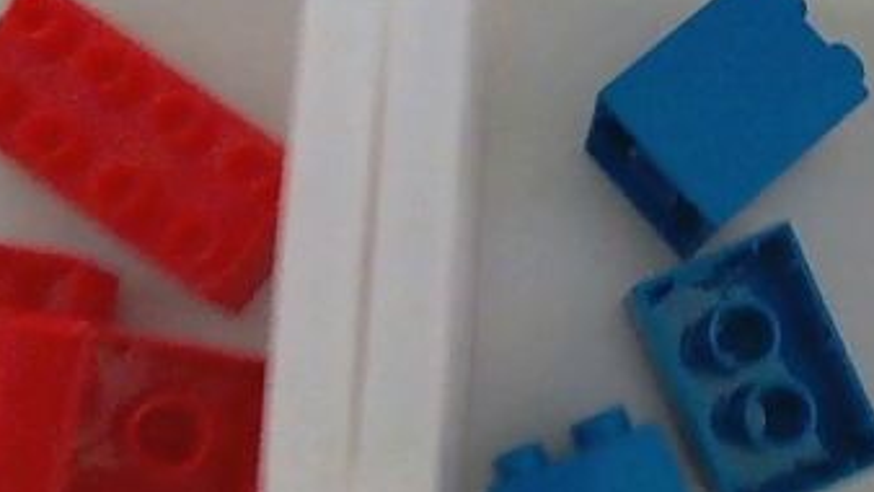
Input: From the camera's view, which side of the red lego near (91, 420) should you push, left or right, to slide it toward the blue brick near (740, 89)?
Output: left
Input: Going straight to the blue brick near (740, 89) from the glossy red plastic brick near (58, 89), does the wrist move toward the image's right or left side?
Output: right
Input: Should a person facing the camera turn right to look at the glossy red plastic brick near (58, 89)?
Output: yes
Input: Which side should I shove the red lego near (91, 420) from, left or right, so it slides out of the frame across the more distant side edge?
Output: left
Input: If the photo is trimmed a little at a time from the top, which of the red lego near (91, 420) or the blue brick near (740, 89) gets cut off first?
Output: the blue brick
